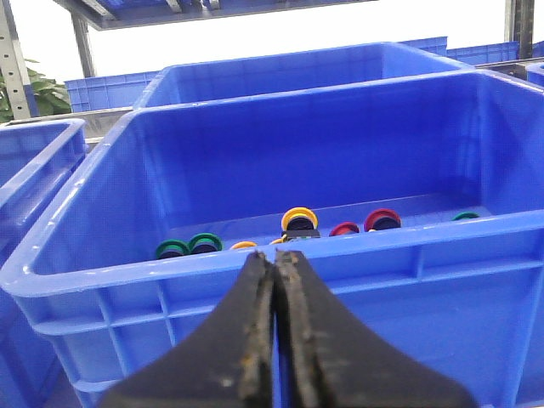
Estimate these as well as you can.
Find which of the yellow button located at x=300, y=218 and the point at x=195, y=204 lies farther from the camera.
the point at x=195, y=204
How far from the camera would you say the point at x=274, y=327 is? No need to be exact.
around 10 cm
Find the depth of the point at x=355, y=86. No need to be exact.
around 49 cm
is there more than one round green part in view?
Yes, there is more than one round green part.
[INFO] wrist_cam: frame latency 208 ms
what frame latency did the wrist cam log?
The wrist cam logged a frame latency of 208 ms.
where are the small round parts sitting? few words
Inside a blue plastic bin
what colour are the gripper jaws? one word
Black
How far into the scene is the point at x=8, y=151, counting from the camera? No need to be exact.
around 48 cm
